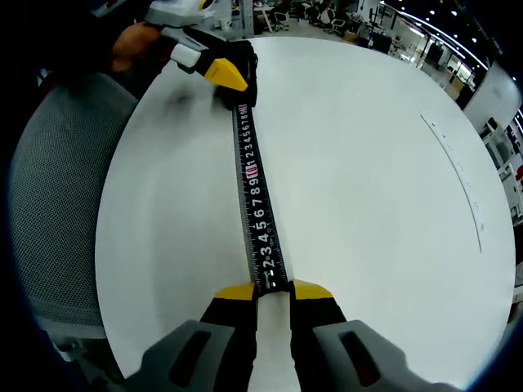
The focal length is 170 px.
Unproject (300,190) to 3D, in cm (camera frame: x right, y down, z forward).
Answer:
(3.0, -0.9, 15.5)

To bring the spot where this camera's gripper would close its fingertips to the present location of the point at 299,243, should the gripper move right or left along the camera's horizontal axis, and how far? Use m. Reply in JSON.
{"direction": "right", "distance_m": 0.022}

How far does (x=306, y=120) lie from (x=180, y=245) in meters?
0.20

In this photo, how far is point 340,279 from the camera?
0.12 metres

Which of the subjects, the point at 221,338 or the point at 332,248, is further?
the point at 332,248

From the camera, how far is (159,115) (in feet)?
0.70

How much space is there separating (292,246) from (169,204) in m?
0.12

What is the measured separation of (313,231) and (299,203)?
0.03m

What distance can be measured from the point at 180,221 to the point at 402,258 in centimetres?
21.9

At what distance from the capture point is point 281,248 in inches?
5.33

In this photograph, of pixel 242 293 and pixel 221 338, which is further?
pixel 242 293

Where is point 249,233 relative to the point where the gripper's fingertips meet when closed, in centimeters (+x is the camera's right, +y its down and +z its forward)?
(-1.8, -3.6, 0.3)

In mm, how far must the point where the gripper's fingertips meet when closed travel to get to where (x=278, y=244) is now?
30

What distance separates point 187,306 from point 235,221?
0.288ft

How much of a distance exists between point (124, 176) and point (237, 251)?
184 mm

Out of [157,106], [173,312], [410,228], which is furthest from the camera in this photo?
[157,106]

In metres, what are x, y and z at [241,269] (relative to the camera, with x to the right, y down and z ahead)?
(-0.021, 0.055, 0.129)

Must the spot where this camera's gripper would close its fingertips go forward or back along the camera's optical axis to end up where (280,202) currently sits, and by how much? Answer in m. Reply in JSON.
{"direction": "forward", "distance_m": 0.025}

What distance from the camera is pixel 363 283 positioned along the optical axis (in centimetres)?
12.1

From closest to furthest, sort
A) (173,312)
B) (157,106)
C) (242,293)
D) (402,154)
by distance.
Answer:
(242,293), (173,312), (402,154), (157,106)

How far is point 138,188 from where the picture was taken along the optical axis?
0.529ft

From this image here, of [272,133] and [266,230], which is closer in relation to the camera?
[266,230]

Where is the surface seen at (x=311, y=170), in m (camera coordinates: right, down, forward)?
(0.041, -0.028, 0.163)

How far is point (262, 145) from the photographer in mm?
177

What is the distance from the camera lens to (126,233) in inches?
5.51

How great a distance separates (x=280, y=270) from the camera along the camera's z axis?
0.12m

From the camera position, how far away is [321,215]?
5.74 inches
